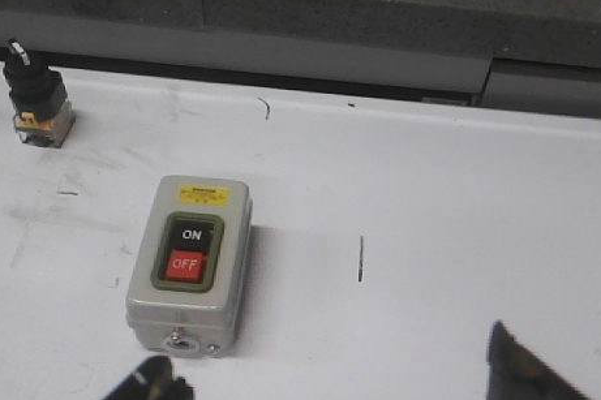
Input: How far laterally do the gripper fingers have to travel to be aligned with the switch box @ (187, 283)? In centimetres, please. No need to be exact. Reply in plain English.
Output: The side-to-side move that centers the gripper on the switch box @ (187, 283) is 8 cm to the left.
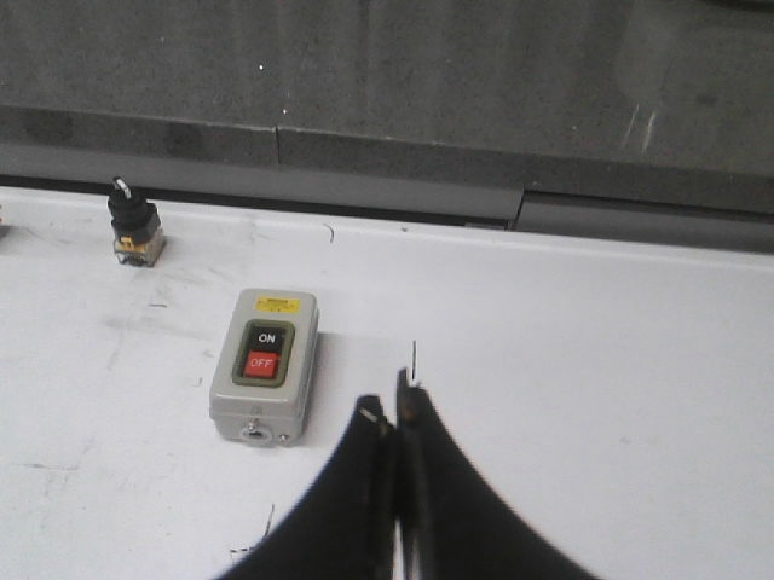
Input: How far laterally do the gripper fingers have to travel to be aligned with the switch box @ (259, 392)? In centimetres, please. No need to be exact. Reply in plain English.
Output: The side-to-side move that centers the gripper on the switch box @ (259, 392) is 8 cm to the left.
